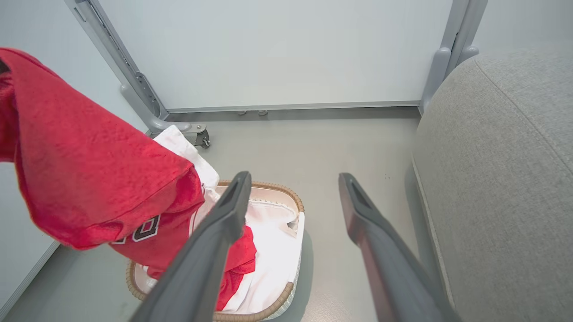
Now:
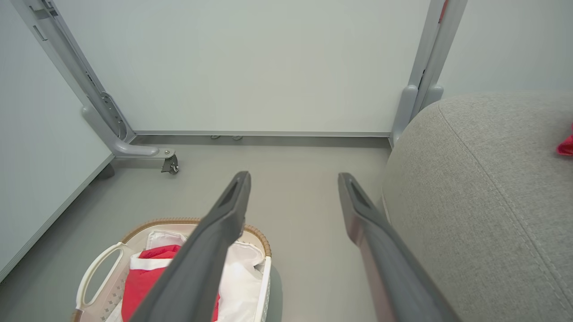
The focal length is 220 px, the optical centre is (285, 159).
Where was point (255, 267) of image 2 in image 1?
[288, 225]
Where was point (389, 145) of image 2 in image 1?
[419, 114]
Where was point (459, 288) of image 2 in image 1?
[495, 228]
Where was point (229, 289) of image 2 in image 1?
[264, 245]
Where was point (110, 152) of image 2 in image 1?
[147, 128]
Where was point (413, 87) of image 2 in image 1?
[446, 50]
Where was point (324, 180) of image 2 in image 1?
[351, 150]
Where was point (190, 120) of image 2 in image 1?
[218, 97]
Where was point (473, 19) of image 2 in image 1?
out of view
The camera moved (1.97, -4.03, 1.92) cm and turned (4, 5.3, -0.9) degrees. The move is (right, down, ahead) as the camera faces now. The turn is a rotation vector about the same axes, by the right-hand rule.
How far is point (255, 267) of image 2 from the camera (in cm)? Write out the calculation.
In image 1: (288, 225)
Lens distortion: small
Without the rotation = (288, 225) rotated by (-4, -5.3, 0.9) degrees = (266, 242)
Parallax in y = 242 - 267 = -25 px
Pixels from centre = 242 - 159 = 83 px
Depth = (focal length · move down - pixels from centre · move ahead) / parallax = (220 · (-4.03) - 83 · 1.92) / (-25) = (-886.6 - 159.36) / (-25) = -1045.96 / (-25) = 41.8 cm
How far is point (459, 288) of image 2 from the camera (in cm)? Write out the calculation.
In image 1: (495, 228)
Lens distortion: too large to triangulate
Depth ≈ 21.7 cm
